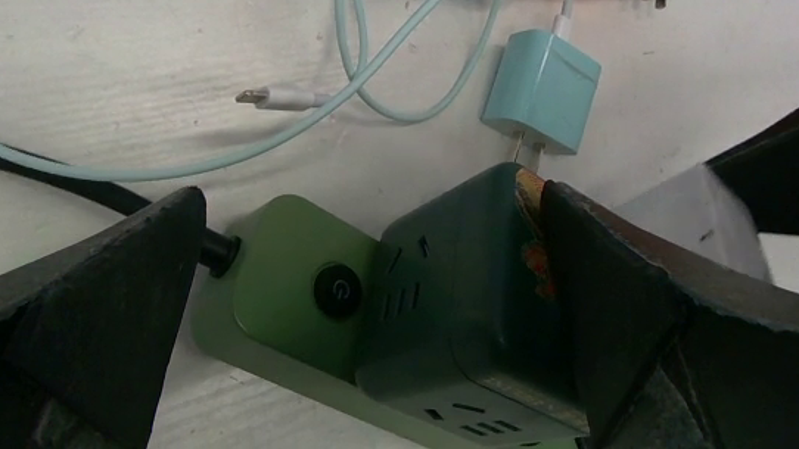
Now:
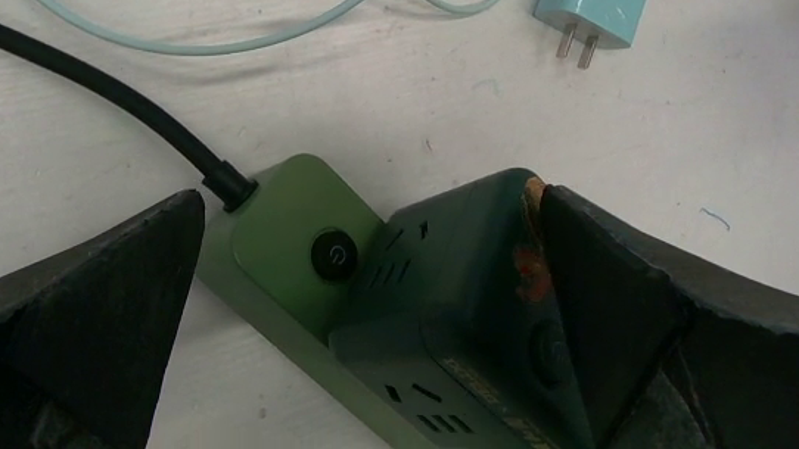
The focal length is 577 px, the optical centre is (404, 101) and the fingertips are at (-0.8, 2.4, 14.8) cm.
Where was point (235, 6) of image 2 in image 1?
[168, 117]
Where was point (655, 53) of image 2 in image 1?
[598, 155]
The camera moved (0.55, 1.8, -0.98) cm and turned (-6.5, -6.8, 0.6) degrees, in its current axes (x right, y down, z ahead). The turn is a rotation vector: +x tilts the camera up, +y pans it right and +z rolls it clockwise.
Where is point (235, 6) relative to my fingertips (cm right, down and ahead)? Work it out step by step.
Match in image 1: (168, 117)
Lens distortion: small
With the camera's turn undone = (168, 117) rotated by (6.5, 6.8, -0.6) degrees = (244, 54)
Disparity in y = 54 - 6 = 48 px
Pixels from centre = 54 - 101 = -47 px
Depth = (focal length × move down - pixels from centre × move ahead) / disparity = (577 × 1.8 - (-47) × (-0.98)) / 48 = (1038.6 - 46.06) / 48 = 992.54 / 48 = 20.7 cm
Right of the camera = (x - centre x) × depth / focal length = (235 - 404) × 20.7 / 577 = -6.1 cm
Down from the camera = (y - centre y) × depth / focal length = (6 - 101) × 20.7 / 577 = -3.4 cm
From the fingertips = (right, down, depth) - fingertips = (-6.1, -3.4, 20.7) - (-0.8, 2.4, 14.8) = (-5.3, -5.8, 5.9) cm
Between the fingers? no
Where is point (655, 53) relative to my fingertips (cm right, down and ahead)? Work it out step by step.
Match in image 1: (598, 155)
Lens distortion: small
With the camera's turn undone = (598, 155) rotated by (6.5, 6.8, -0.6) degrees = (677, 88)
Disparity in y = 88 - 53 = 35 px
Pixels from centre = 88 - 101 = -13 px
Depth = (focal length × move down - pixels from centre × move ahead) / disparity = (577 × 1.8 - (-13) × (-0.98)) / 35 = (1038.6 - 12.74) / 35 = 1025.86 / 35 = 29.3 cm
Right of the camera = (x - centre x) × depth / focal length = (655 - 404) × 29.3 / 577 = 12.7 cm
Down from the camera = (y - centre y) × depth / focal length = (53 - 101) × 29.3 / 577 = -2.4 cm
From the fingertips = (right, down, depth) - fingertips = (12.7, -2.4, 29.3) - (-0.8, 2.4, 14.8) = (13.5, -4.8, 14.5) cm
Between the fingers? no
